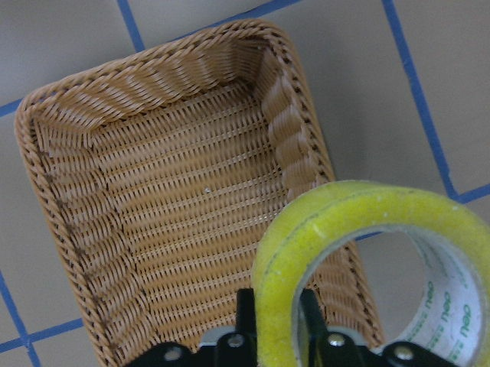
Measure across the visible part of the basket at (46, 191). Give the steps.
True span ≈ 22.9 cm
Edges: (55, 238), (323, 144)
Span in the image = √((323 - 55)² + (238 - 144)²) = 284 px
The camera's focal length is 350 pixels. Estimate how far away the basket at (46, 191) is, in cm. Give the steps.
Distance from the camera = focal length × true span / span in the image = 350 × 22.9 / 284 = 28.2 cm
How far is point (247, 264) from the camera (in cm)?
35.2
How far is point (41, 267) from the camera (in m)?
0.374
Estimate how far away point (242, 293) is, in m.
0.152
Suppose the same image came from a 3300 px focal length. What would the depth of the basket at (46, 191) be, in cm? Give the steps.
Distance from the camera = focal length × true span / span in the image = 3300 × 22.9 / 284 = 266.1 cm
